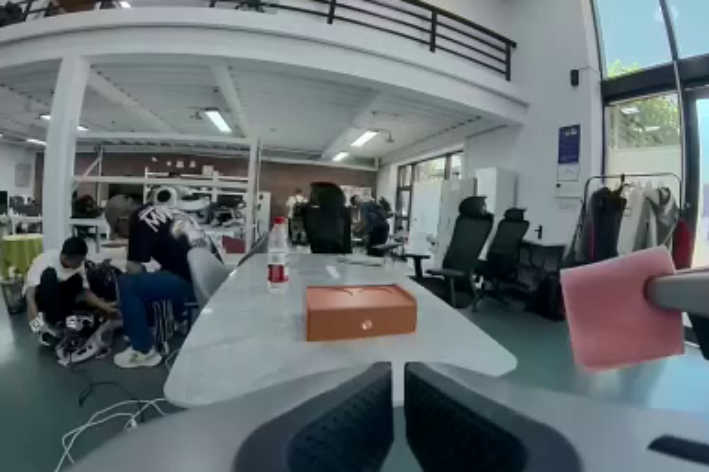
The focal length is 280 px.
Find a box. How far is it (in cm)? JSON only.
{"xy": [360, 311], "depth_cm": 55.6}
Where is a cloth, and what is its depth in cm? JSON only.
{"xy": [621, 307], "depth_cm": 21.1}
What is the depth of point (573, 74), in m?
2.74
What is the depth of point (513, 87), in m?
3.35
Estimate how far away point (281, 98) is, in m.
3.65
